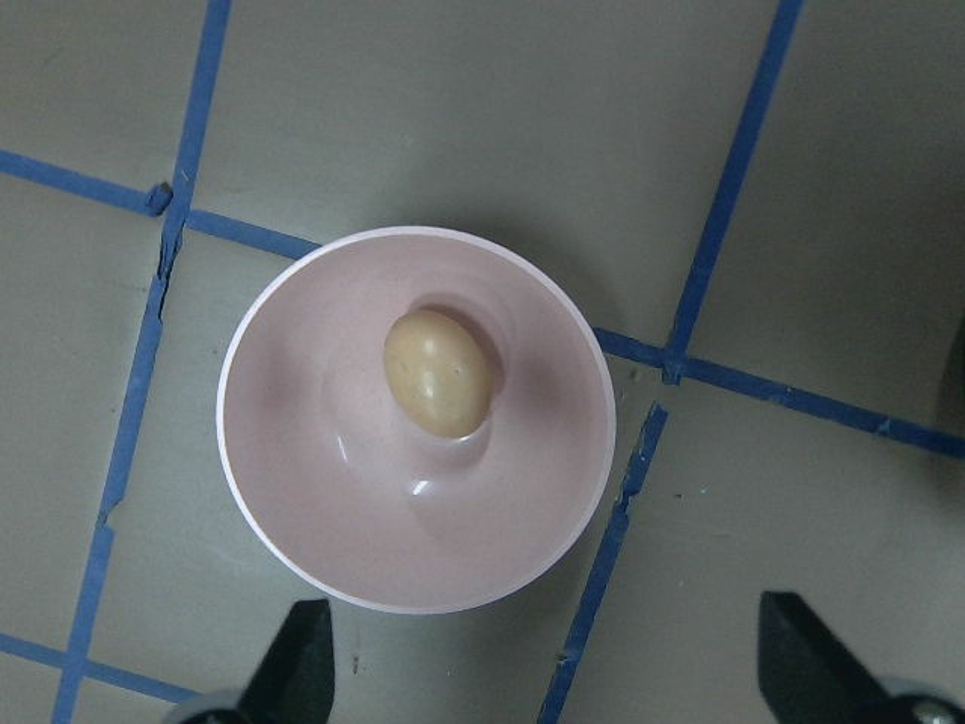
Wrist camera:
### what's the in-plane offset to the egg near (438, 368) from the tool tip's line
[cm] Answer in a sentence.
Jog 3.2 cm to the left and 4.3 cm up.

### how far forward must the claw go to be level with the egg near (438, 368)
[cm] Tell me briefly.
12.6 cm in the pointing direction.

